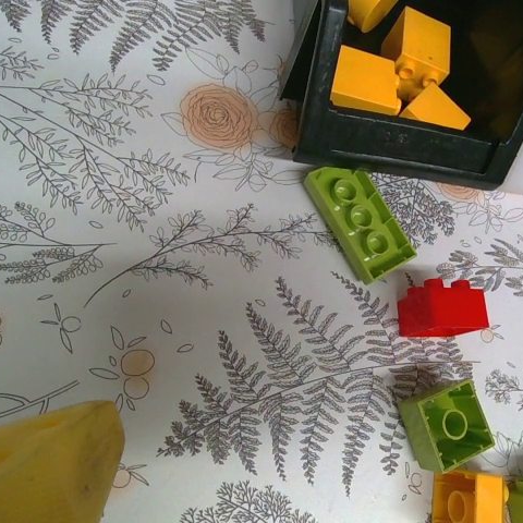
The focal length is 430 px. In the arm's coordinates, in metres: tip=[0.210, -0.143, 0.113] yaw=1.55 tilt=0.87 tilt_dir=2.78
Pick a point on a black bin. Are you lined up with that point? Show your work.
Black bin: pixel (502, 60)
Spot straight below the gripper: (244, 418)
Offset right in the picture ≈ 0.118 m
Offset up in the picture ≈ 0.180 m
Picture right, in the arm's axes = (cos(yaw), sin(yaw)) = (cos(1.55), sin(1.55)) = (0.021, 1.000)
Picture up, in the arm's axes = (-sin(yaw), cos(yaw)) = (-1.000, 0.021)
Move = offset right · picture right + offset up · picture up = 0.118 · (0.021, 1.000) + 0.180 · (-1.000, 0.021) = (-0.178, 0.122) m
Target = tip + move = (0.210, -0.143) + (-0.178, 0.122) = (0.032, -0.021) m
Distance to move = √((-0.178)² + 0.122²) = 0.216 m
Lined up (within 0.02 m)? 0.216 ≥ 0.02, so no
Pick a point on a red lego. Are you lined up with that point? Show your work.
Red lego: pixel (435, 309)
Spot straight below the gripper: (244, 418)
Offset right in the picture ≈ 0.079 m
Offset up in the picture ≈ 0.046 m
Picture right, in the arm's axes = (cos(yaw), sin(yaw)) = (cos(1.55), sin(1.55)) = (0.021, 1.000)
Picture up, in the arm's axes = (-sin(yaw), cos(yaw)) = (-1.000, 0.021)
Move = offset right · picture right + offset up · picture up = 0.079 · (0.021, 1.000) + 0.046 · (-1.000, 0.021) = (-0.044, 0.080) m
Target = tip + move = (0.210, -0.143) + (-0.044, 0.080) = (0.166, -0.063) m
Distance to move = √((-0.044)² + 0.080²) = 0.091 m
Lined up (within 0.02 m)? 0.091 ≥ 0.02, so no
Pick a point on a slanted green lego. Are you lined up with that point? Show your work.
Slanted green lego: pixel (350, 204)
Spot straight below the gripper: (244, 418)
Offset right in the picture ≈ 0.048 m
Offset up in the picture ≈ 0.106 m
Picture right, in the arm's axes = (cos(yaw), sin(yaw)) = (cos(1.55), sin(1.55)) = (0.021, 1.000)
Picture up, in the arm's axes = (-sin(yaw), cos(yaw)) = (-1.000, 0.021)
Move = offset right · picture right + offset up · picture up = 0.048 · (0.021, 1.000) + 0.106 · (-1.000, 0.021) = (-0.105, 0.050) m
Target = tip + move = (0.210, -0.143) + (-0.105, 0.050) = (0.105, -0.093) m
Distance to move = √((-0.105)² + 0.050²) = 0.116 m
Lined up (within 0.02 m)? 0.116 ≥ 0.02, so no
